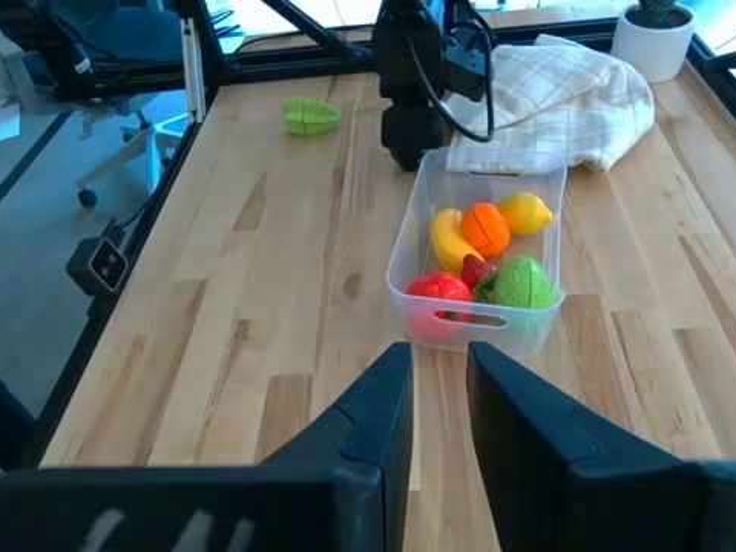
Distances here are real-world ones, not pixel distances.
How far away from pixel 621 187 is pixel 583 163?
5.0 centimetres

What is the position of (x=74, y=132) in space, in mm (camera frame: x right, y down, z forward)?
(-1515, -742, 2644)

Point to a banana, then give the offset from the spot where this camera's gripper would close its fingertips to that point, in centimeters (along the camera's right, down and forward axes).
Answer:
(450, 239), offset (6.2, -5.3, 36.2)

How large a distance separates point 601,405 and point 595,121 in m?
0.352

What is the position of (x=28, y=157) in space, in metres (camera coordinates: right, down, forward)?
(-1.649, -0.578, 2.498)

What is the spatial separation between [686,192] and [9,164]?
9.649 feet

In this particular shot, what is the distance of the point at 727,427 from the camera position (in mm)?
350

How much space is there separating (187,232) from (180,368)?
7.40 inches

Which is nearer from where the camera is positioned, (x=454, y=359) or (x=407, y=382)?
(x=407, y=382)

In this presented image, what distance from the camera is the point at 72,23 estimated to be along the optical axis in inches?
32.85

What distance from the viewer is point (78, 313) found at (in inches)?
69.63

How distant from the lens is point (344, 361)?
0.440 m

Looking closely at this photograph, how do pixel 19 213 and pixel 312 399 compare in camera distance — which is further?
pixel 19 213

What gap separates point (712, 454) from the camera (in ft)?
1.114

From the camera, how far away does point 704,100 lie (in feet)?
2.021

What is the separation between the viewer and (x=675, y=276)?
44.5 centimetres

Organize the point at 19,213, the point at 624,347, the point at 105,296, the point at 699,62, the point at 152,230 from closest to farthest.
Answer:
the point at 624,347 < the point at 105,296 < the point at 152,230 < the point at 699,62 < the point at 19,213

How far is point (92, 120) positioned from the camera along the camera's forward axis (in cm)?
192.8
